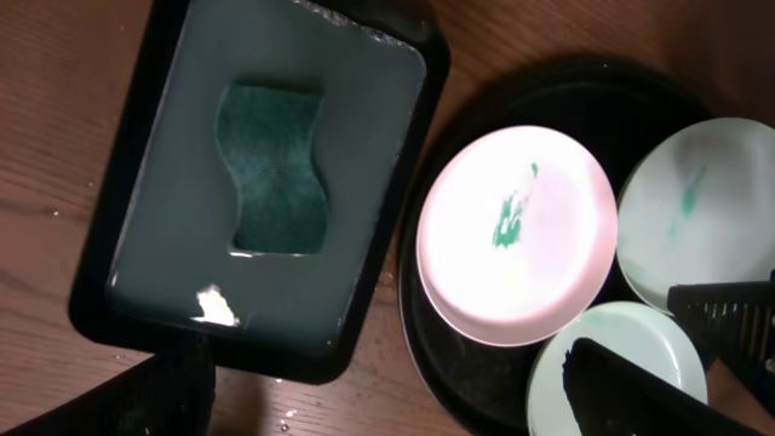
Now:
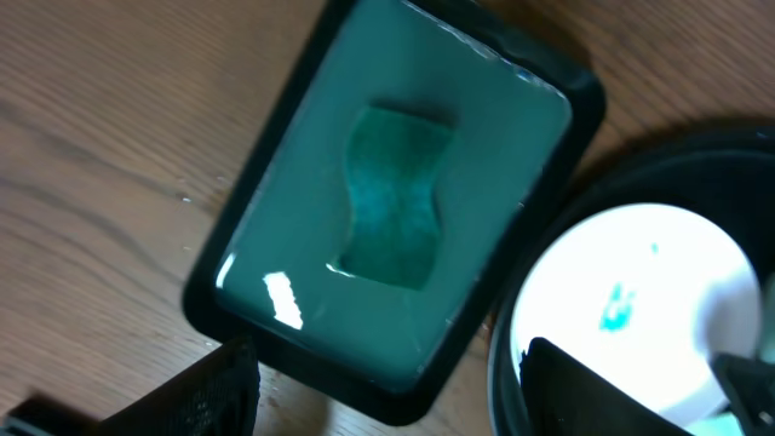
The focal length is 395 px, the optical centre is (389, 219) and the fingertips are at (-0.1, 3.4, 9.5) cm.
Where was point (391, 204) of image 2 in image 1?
[273, 177]
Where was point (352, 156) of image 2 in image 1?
[225, 137]
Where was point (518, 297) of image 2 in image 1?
[417, 240]
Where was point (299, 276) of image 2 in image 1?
[199, 266]
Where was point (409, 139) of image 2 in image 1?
[278, 112]
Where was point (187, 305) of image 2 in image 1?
[74, 321]
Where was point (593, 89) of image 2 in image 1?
[436, 39]
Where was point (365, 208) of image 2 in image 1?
[248, 186]
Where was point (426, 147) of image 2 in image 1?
[296, 116]
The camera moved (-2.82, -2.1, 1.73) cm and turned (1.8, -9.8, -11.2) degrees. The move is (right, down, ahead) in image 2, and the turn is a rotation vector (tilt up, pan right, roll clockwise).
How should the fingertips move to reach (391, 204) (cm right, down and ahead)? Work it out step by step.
In image 1: (273, 177)
Lens distortion: small
Without the rotation = (273, 177) rotated by (-1.8, 9.8, 11.2) degrees = (352, 176)
Shift in x = 352 - 391 = -39 px
Pixels from centre = 352 - 389 = -37 px
Depth = (focal length * move right - pixels from centre * move ahead) / shift = (395 * (-2.82) - (-37) * 1.73) / (-39) = (-1113.9 - (-64.01)) / (-39) = -1049.89 / (-39) = 26.9 cm
Right of the camera = (x - centre x) * depth / focal length = (391 - 389) * 26.9 / 395 = 0.1 cm
Down from the camera = (y - centre y) * depth / focal length = (204 - 219) * 26.9 / 395 = -1.0 cm
Offset = (right, down, depth) - fingertips = (0.1, -1.0, 26.9) - (-0.1, 3.4, 9.5) = (0.2, -4.4, 17.4) cm
Would the fingertips close on that exact spot? no
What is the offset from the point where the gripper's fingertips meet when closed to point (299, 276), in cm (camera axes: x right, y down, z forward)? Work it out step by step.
In image 1: (199, 266)
Lens distortion: small
Without the rotation = (199, 266) rotated by (-1.8, 9.8, 11.2) degrees = (270, 246)
Shift in y = 246 - 276 = -30 px
Pixels from centre = 246 - 219 = 27 px
Depth = (focal length * move down - pixels from centre * move ahead) / shift = (395 * (-2.1) - 27 * 1.73) / (-30) = (-829.5 - 46.71) / (-30) = -876.21 / (-30) = 29.2 cm
Right of the camera = (x - centre x) * depth / focal length = (299 - 389) * 29.2 / 395 = -6.7 cm
Down from the camera = (y - centre y) * depth / focal length = (276 - 219) * 29.2 / 395 = 4.2 cm
Offset = (right, down, depth) - fingertips = (-6.7, 4.2, 29.2) - (-0.1, 3.4, 9.5) = (-6.6, 0.8, 19.7) cm
Would the fingertips close on that exact spot? no
